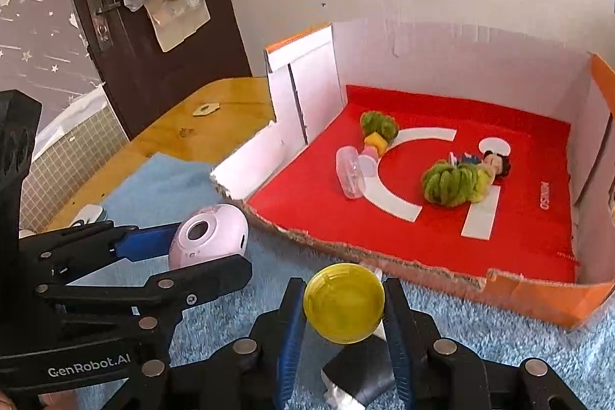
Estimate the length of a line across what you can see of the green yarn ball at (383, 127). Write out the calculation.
True span ≈ 3.7 cm
Endpoints: (360, 121), (398, 131)
Span in the image = √((398 - 360)² + (131 - 121)²) = 39 px
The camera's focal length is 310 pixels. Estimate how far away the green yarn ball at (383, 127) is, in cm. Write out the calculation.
Distance = focal length × true span / span in the image = 310 × 3.7 / 39 = 29.4 cm
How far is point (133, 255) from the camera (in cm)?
15.2
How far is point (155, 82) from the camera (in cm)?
105.7
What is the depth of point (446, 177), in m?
0.208
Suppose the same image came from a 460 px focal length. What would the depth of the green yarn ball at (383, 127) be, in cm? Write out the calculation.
Distance = focal length × true span / span in the image = 460 × 3.7 / 39 = 43.6 cm
